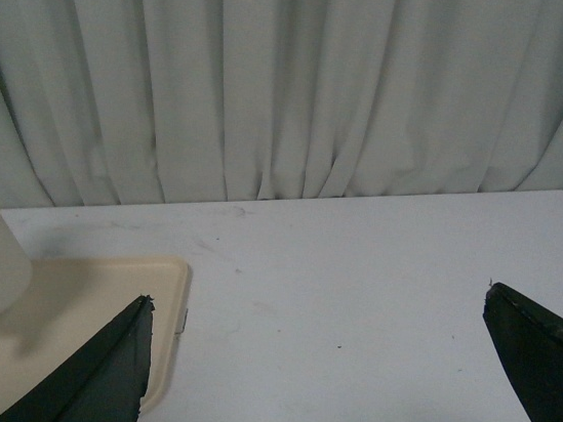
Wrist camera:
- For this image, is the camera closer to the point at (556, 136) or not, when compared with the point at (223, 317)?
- no
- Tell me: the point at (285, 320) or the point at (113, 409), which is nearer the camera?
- the point at (113, 409)
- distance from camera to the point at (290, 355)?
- 40.7 cm
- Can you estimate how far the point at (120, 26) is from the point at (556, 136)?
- 62.6 cm
